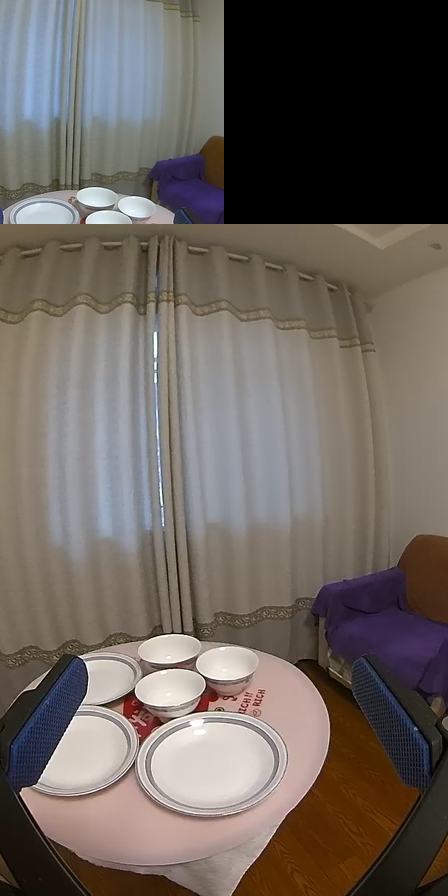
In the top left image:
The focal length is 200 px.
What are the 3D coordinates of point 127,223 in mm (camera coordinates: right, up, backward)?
(45, -281, -464)

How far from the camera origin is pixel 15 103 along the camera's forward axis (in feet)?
3.646

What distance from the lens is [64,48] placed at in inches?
47.70

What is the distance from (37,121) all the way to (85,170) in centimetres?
46.5

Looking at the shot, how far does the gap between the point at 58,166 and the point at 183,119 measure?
1.177 m

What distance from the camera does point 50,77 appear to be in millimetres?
1196

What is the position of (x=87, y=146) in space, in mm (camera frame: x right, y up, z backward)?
(-160, -232, -1338)

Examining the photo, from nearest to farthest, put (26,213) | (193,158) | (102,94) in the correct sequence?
(26,213)
(102,94)
(193,158)

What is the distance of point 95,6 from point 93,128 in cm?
86.2

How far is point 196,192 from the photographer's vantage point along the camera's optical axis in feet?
4.459

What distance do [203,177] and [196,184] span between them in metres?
0.198

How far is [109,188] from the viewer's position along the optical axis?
4.813 ft

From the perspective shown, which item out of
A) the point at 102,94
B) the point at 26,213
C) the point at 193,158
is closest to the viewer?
the point at 26,213

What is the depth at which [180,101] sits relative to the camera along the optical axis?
178.3cm

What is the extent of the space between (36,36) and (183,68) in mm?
1269

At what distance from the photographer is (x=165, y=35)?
1667 mm

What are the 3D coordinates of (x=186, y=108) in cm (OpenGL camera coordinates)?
(68.3, 5.1, -177.8)

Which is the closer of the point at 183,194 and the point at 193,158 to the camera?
the point at 183,194

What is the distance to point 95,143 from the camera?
1409 millimetres

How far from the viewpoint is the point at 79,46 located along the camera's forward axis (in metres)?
1.221

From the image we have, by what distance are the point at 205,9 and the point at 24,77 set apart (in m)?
1.873
